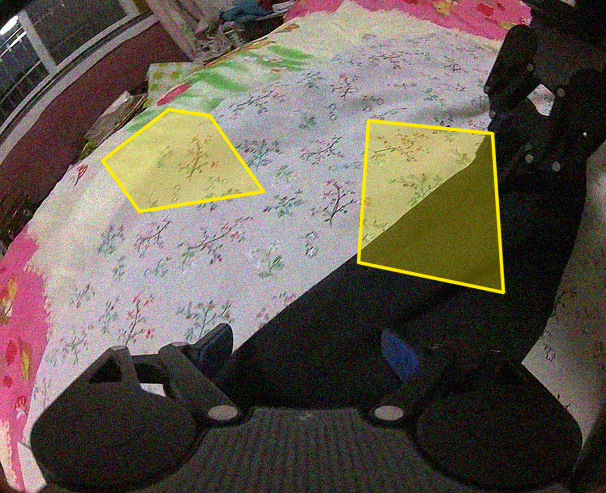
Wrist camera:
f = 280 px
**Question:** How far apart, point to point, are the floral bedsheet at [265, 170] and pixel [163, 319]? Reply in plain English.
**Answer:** The Euclidean distance from the floral bedsheet at [265, 170] to pixel [163, 319] measures 18.7 centimeters.

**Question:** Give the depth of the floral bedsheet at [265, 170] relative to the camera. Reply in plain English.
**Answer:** Along the camera's viewing axis, the floral bedsheet at [265, 170] is 29.5 centimeters out.

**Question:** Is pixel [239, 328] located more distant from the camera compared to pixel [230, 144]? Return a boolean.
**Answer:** False

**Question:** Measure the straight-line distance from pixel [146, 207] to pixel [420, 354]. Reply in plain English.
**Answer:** From pixel [146, 207] to pixel [420, 354] it is 33.2 centimeters.

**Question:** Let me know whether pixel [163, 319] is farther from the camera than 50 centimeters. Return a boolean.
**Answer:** False

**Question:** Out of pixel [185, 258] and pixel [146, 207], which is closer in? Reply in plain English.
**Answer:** In the comparison between pixel [185, 258] and pixel [146, 207], the closer to the camera is pixel [185, 258].

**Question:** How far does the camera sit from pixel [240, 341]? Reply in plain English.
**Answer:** The distance from the camera to pixel [240, 341] is 19.7 centimeters.

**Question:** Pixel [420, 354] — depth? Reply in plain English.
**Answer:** The distance between the lens and pixel [420, 354] is 9.5 centimeters.

